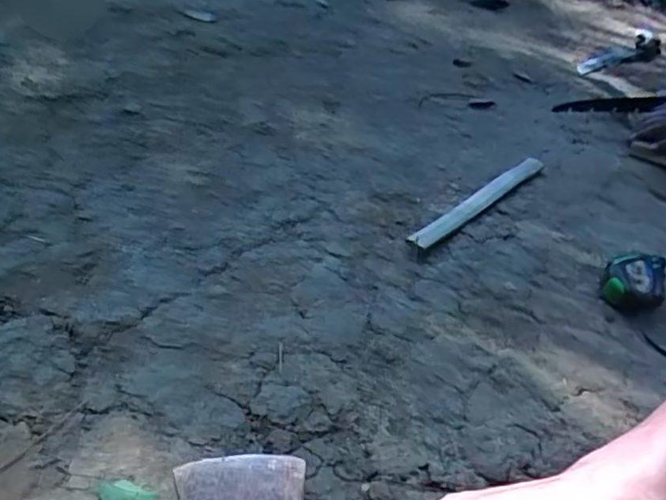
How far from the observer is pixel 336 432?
1.947 ft

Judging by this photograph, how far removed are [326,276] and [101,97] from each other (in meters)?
0.641

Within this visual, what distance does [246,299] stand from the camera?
0.719 metres

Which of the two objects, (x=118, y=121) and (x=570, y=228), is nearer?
(x=570, y=228)

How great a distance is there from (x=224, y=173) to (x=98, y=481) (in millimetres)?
516

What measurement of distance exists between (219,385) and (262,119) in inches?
23.33

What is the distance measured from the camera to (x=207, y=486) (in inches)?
11.57

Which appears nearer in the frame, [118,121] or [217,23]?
[118,121]

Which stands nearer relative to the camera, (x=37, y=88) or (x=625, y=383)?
(x=625, y=383)

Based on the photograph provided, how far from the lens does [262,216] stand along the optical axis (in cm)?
84.1

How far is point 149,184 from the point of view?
883 millimetres

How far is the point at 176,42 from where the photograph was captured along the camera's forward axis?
1368 mm

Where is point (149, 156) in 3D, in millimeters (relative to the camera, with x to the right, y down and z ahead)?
(-297, -151, 949)

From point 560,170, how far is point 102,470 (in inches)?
33.60

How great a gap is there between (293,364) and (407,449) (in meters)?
0.146

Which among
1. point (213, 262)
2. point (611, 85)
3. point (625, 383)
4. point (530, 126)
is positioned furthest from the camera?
point (611, 85)

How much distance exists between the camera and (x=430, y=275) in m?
0.782

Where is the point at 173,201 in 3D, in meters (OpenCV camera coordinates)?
(-0.229, -0.069, 0.849)

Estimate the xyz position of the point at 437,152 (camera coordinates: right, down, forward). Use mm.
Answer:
(172, -164, 1033)

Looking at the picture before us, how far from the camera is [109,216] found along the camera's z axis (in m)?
0.816

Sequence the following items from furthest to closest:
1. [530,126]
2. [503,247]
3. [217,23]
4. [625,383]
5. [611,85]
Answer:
[217,23] → [611,85] → [530,126] → [503,247] → [625,383]

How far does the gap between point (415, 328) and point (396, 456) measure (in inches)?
6.44

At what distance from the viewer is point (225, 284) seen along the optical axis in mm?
732
